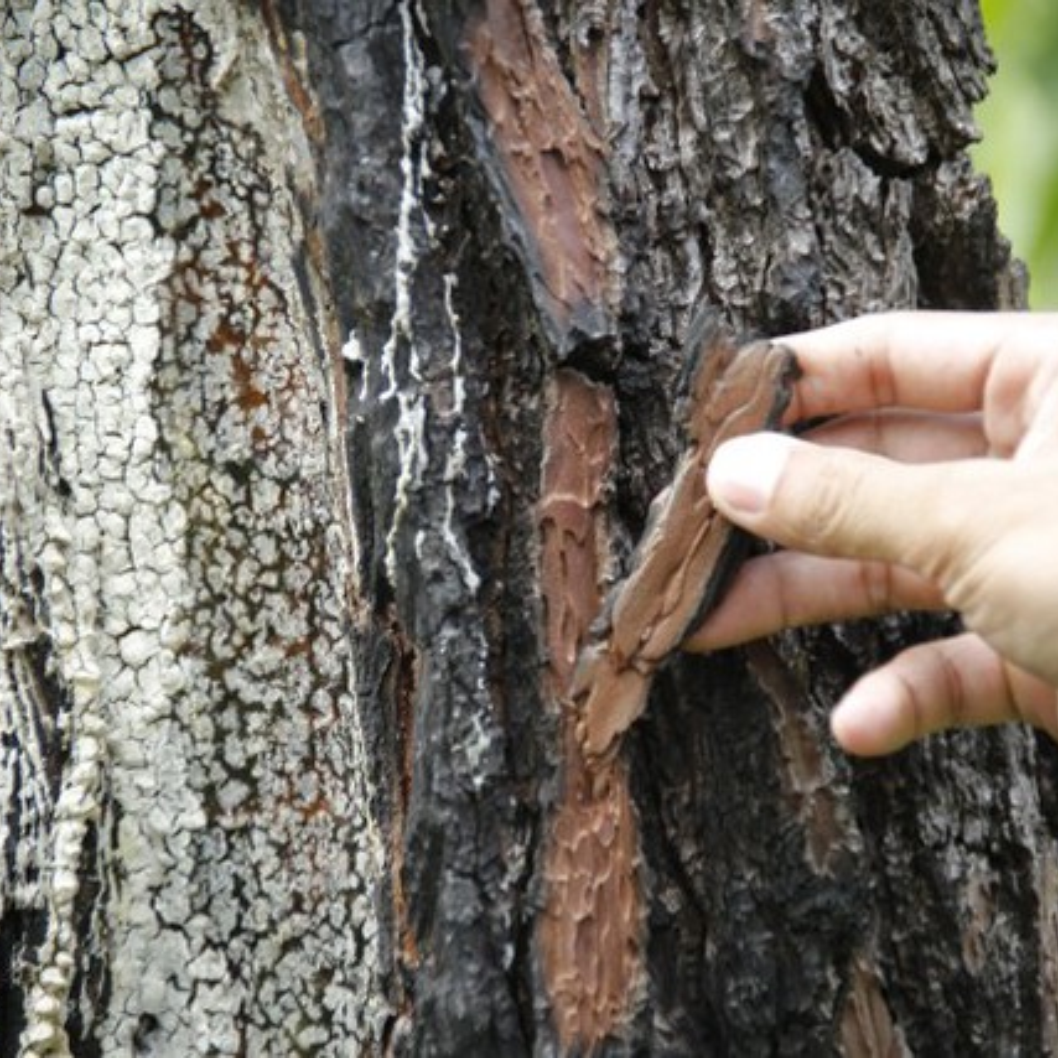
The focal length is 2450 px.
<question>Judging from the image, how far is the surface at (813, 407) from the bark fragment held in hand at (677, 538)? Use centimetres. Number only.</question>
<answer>4.9</answer>
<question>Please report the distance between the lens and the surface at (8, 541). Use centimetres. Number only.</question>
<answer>59.1</answer>
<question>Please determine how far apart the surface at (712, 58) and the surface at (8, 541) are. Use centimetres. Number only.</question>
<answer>20.3</answer>
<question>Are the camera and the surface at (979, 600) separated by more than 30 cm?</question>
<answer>Yes.</answer>
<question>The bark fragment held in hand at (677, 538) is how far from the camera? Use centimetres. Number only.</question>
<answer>55.4</answer>
